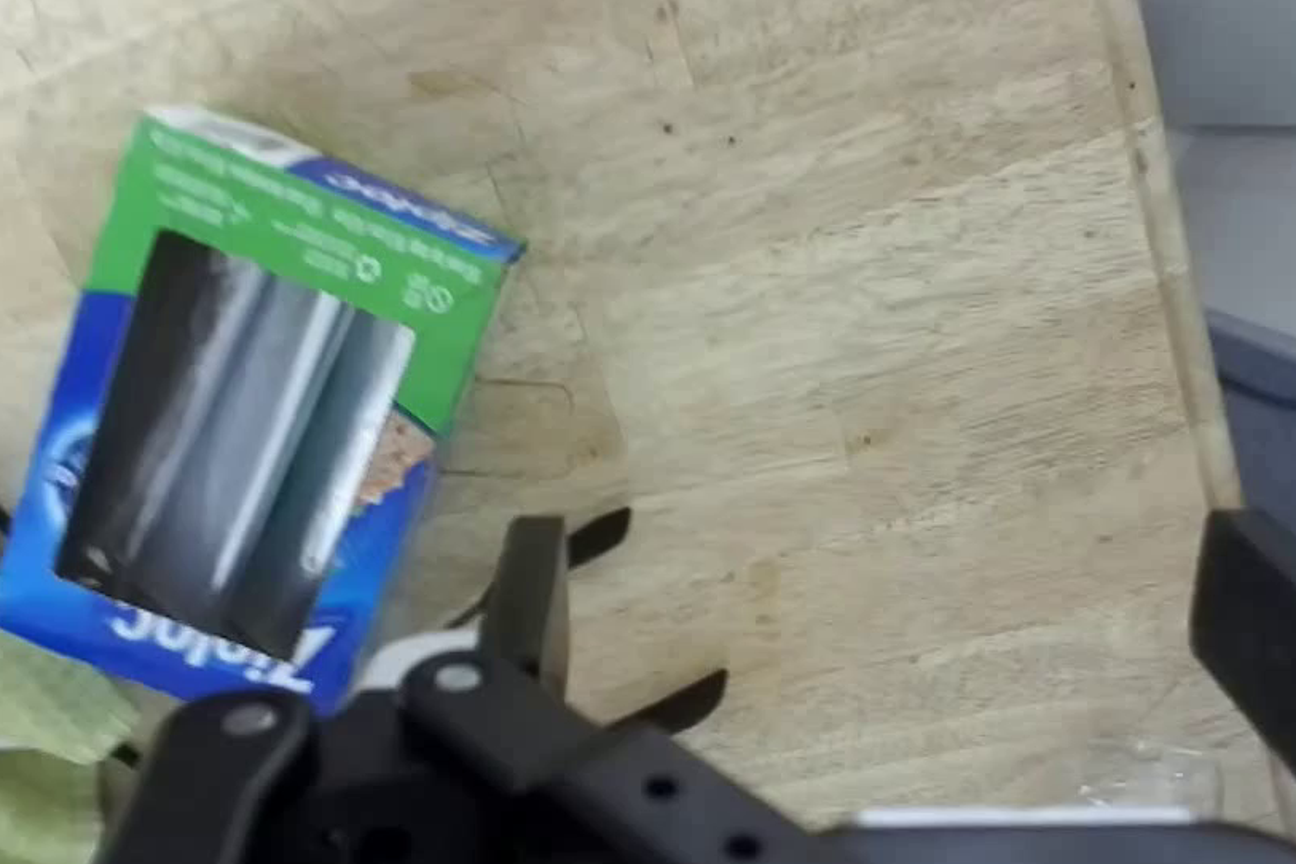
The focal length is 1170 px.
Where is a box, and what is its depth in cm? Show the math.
Location: (289, 298)
Endpoints: (65, 355), (427, 491)
Size in pixels = sqrt((427 - 65)^2 + (491 - 355)^2) = 387 px
Real size: about 12.6 cm
Distance = focal length * real size / size in pixels = 1170 * 12.6 / 387 = 38.1 cm
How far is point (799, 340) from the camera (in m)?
0.474
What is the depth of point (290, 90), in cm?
44.5
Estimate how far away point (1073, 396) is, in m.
0.481
